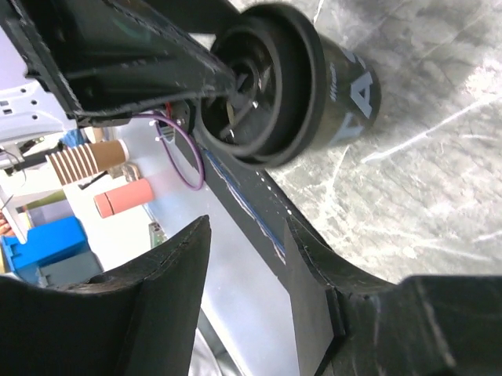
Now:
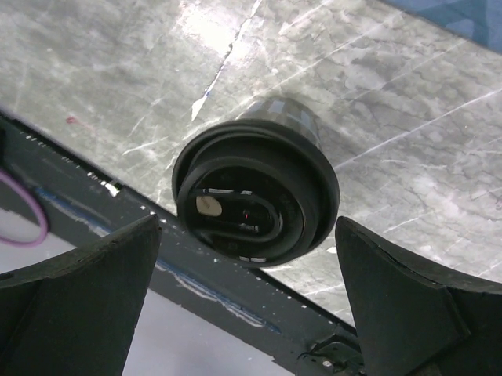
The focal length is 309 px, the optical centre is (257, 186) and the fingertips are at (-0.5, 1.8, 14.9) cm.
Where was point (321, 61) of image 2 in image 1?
[386, 20]
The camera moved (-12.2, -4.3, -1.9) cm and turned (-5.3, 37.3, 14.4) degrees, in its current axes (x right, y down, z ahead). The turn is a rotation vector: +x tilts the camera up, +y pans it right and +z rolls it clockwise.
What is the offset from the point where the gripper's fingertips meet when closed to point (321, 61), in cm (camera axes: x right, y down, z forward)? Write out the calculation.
Same point in image 1: (386, 20)
Lens distortion: small
Corrected for the turn = (386, 20) rotated by (5.3, -37.3, -14.4) degrees = (127, -20)
Parallax in x = 127 - 321 = -194 px
Pixels from centre = 127 - 257 = -130 px
Depth = (focal length * move right - pixels from centre * move ahead) / parallax = (309 * (-12.2) - (-130) * (-1.9)) / (-194) = (-3769.8 - 247) / (-194) = -4016.8 / (-194) = 20.7 cm
Right of the camera = (x - centre x) * depth / focal length = (321 - 257) * 20.7 / 309 = 4.3 cm
Down from the camera = (y - centre y) * depth / focal length = (61 - 186) * 20.7 / 309 = -8.4 cm
From the fingertips = (right, down, depth) - fingertips = (4.3, -8.4, 20.7) - (-0.5, 1.8, 14.9) = (4.8, -10.2, 5.8) cm
Would the fingertips close on that exact spot? no
